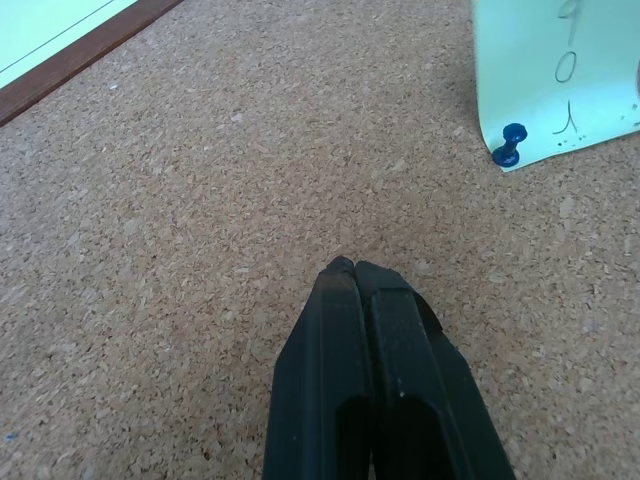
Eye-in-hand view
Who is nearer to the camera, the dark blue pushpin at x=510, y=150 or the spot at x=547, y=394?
the spot at x=547, y=394

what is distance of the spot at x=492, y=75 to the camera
~12.0 cm

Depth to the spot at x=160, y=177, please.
~13.2 cm

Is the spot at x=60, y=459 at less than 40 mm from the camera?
no

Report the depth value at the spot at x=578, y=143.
~12.5 cm

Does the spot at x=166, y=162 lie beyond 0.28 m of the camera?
no

